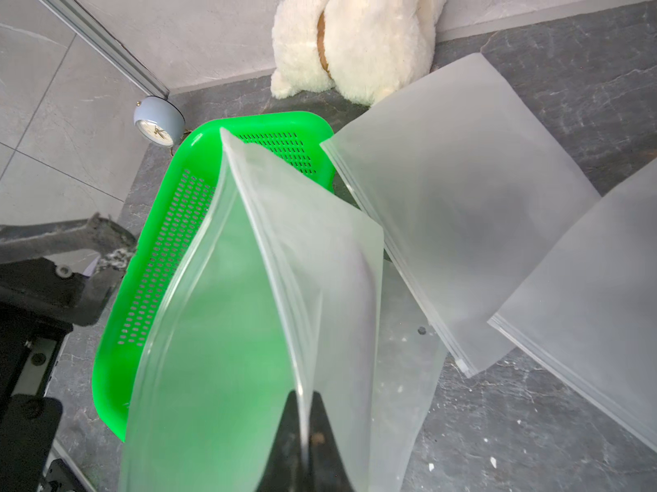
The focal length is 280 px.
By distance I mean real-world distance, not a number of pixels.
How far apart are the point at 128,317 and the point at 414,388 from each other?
355mm

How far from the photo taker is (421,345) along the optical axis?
0.287m

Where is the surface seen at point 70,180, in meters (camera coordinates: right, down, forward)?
(-0.565, -0.135, 0.563)

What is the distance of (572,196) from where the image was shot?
0.817 ft

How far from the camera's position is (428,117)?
26.4 cm

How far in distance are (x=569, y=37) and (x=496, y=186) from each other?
20.7cm

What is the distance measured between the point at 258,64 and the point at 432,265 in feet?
1.647

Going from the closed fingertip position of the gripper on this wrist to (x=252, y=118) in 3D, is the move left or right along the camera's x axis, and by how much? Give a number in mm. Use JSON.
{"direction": "left", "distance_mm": 91}

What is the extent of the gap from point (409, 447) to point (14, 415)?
0.933 feet

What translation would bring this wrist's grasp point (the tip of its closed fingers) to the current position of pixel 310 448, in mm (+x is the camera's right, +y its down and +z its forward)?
(2, -4, -26)

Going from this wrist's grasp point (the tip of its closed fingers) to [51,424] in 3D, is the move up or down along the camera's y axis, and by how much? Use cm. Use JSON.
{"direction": "down", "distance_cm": 2.7}

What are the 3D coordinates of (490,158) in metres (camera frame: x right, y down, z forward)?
(0.144, -0.073, 0.259)

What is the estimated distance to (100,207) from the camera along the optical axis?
0.618 meters

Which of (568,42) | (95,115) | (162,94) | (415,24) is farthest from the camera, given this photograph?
(162,94)

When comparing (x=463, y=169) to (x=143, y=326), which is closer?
(x=463, y=169)

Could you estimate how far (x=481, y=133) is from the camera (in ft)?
0.854

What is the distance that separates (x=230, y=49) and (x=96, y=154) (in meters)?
0.387

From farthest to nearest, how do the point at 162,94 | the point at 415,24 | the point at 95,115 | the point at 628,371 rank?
the point at 162,94
the point at 95,115
the point at 415,24
the point at 628,371

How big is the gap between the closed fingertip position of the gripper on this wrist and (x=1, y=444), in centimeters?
12.9

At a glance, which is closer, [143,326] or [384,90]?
[384,90]

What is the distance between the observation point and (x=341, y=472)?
6.2 cm

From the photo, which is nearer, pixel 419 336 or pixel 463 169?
pixel 463 169

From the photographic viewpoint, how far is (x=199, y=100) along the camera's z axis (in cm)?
58.3

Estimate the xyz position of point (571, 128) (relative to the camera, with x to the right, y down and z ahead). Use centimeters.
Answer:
(24.0, -10.9, 29.3)

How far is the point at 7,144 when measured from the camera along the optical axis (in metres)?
0.475

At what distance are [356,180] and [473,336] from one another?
0.558 feet

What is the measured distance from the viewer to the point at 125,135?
0.645 metres
